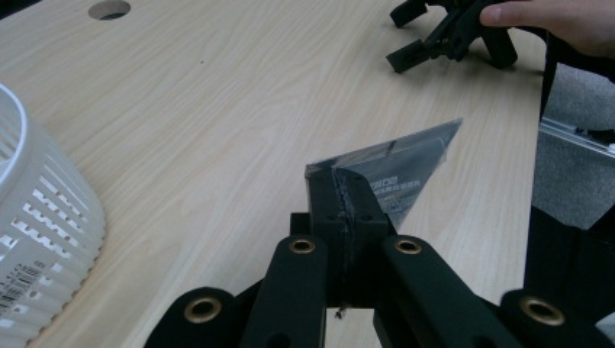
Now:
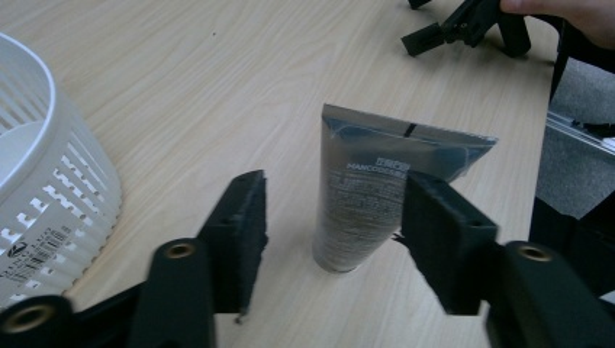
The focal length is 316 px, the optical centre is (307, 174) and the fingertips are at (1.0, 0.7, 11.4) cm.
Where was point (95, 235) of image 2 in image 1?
[74, 269]
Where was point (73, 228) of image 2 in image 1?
[48, 263]
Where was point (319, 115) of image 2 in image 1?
[306, 136]
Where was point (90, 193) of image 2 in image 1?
[68, 226]
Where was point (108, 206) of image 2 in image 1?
[89, 238]
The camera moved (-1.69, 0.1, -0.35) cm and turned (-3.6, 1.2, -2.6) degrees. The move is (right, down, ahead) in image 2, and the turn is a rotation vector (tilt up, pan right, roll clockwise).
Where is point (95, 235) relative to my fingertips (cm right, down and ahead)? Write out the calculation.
In image 1: (74, 269)
Lens distortion: small
Corrected for the turn = (74, 269) rotated by (3.6, -1.2, 2.6) degrees = (64, 238)
Disparity in x = 64 - 95 = -31 px
Pixels from centre = 64 - 307 = -243 px
Depth = (focal length * move right - pixels from centre * move ahead) / disparity = (316 * (-1.69) - (-243) * (-0.35)) / (-31) = (-534.04 - 85.05) / (-31) = -619.09 / (-31) = 20.0 cm
Right of the camera ~ -13.6 cm
Down from the camera ~ 3.9 cm
From the fingertips = (right, down, depth) - fingertips = (-13.6, 3.9, 20.0) - (1.0, 0.7, 11.4) = (-14.6, 3.2, 8.6) cm
Between the fingers? no
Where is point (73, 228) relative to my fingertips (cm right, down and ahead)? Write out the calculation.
In image 1: (48, 263)
Lens distortion: small
Corrected for the turn = (48, 263) rotated by (3.6, -1.2, 2.6) degrees = (37, 231)
Disparity in x = 37 - 73 = -36 px
Pixels from centre = 37 - 307 = -270 px
Depth = (focal length * move right - pixels from centre * move ahead) / disparity = (316 * (-1.69) - (-270) * (-0.35)) / (-36) = (-534.04 - 94.5) / (-36) = -628.54 / (-36) = 17.5 cm
Right of the camera ~ -13.2 cm
Down from the camera ~ 3.0 cm
From the fingertips = (right, down, depth) - fingertips = (-13.2, 3.0, 17.5) - (1.0, 0.7, 11.4) = (-14.2, 2.3, 6.1) cm
Between the fingers? no
